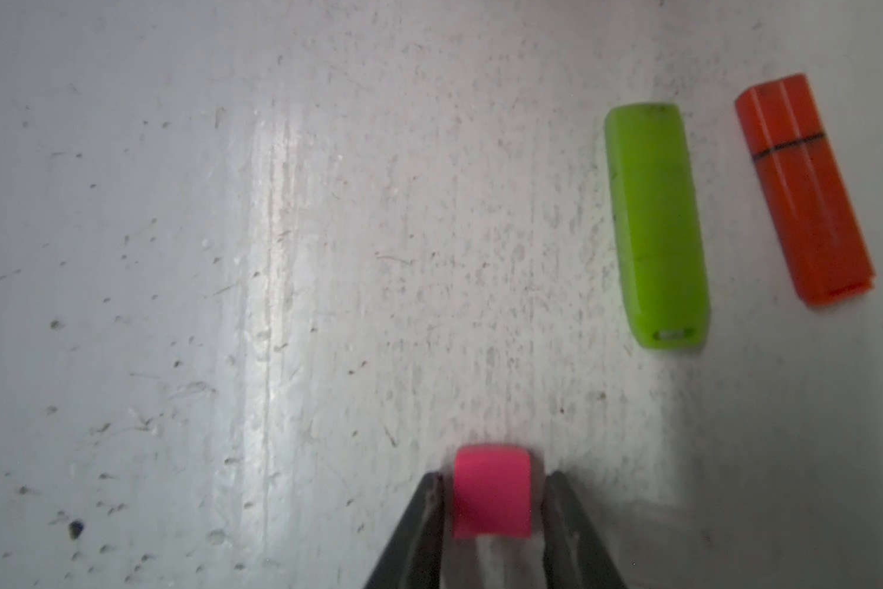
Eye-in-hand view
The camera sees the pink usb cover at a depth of 9.0 centimeters.
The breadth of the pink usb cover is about 1.8 centimeters.
